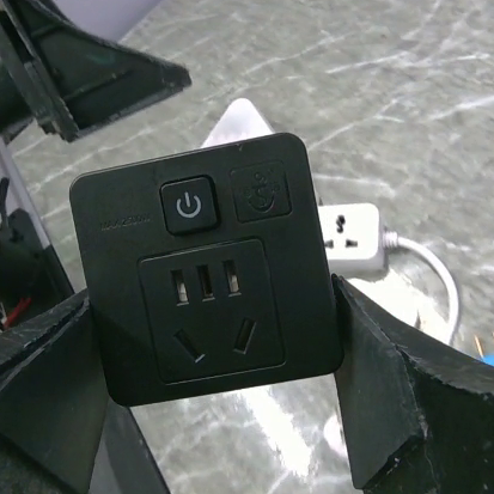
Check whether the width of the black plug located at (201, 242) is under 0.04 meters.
Nope.
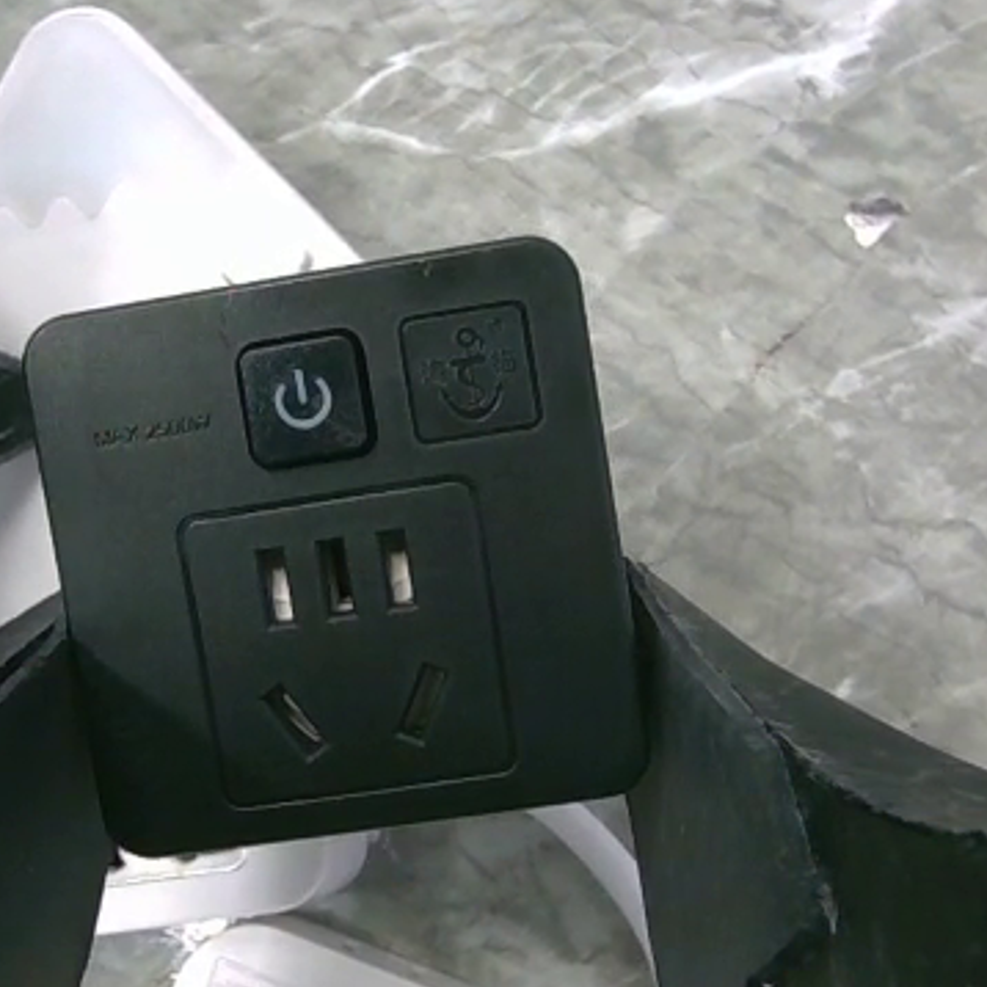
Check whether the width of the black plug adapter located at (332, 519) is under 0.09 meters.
Yep.
